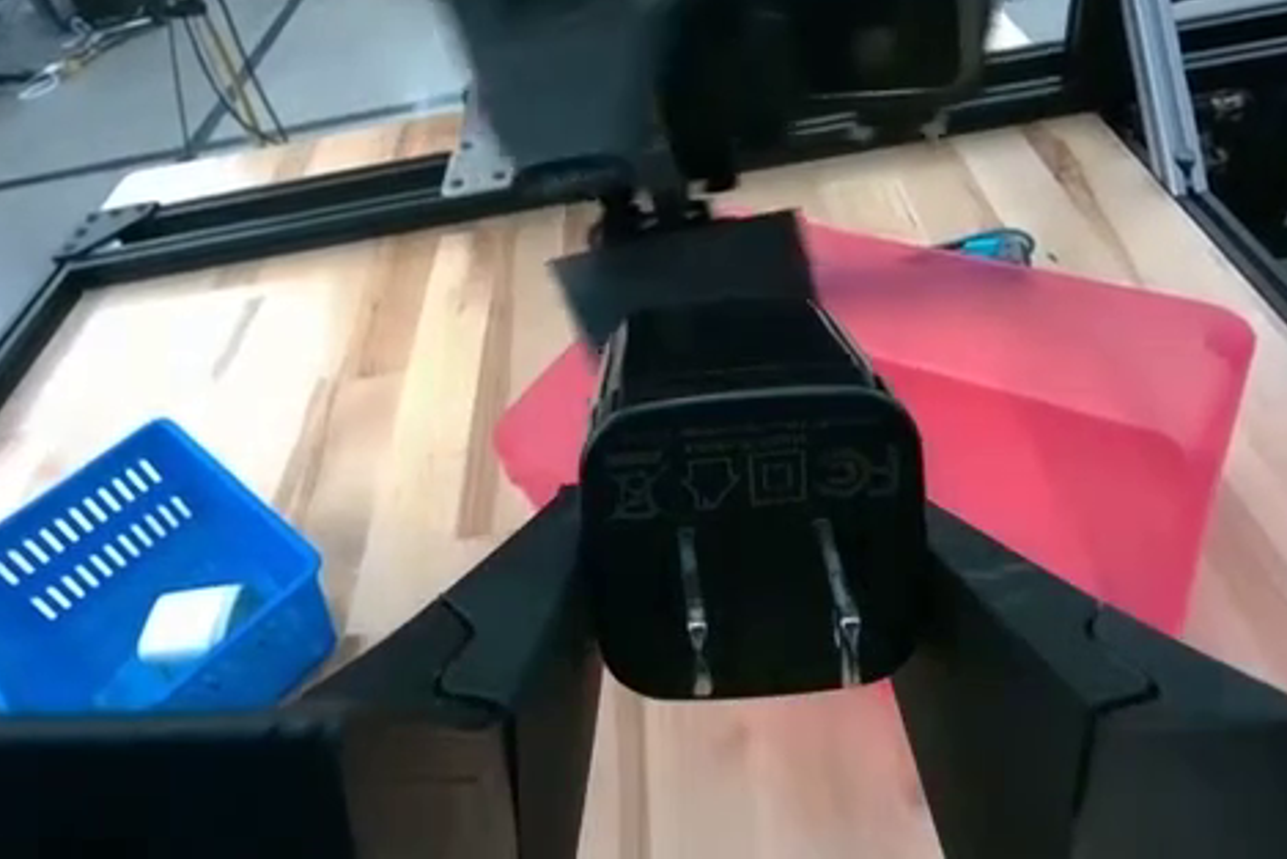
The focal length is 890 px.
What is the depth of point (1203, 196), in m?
0.509
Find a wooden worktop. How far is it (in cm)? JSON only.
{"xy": [325, 366], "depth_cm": 52.8}
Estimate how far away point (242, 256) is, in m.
0.632
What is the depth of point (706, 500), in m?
0.085
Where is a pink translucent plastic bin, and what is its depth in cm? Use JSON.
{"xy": [1066, 393], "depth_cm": 41.0}
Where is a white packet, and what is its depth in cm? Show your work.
Position in the image: (187, 624)
Edges: (143, 632), (230, 619)
Size in the image = √((230 − 143)² + (632 − 619)²) = 88 px
True size ≈ 3.7 cm
Distance from the camera = focal length × true size ÷ size in the image = 890 × 3.7 ÷ 88 = 37.4 cm
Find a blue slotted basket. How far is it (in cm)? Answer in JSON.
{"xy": [78, 555], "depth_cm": 41.1}
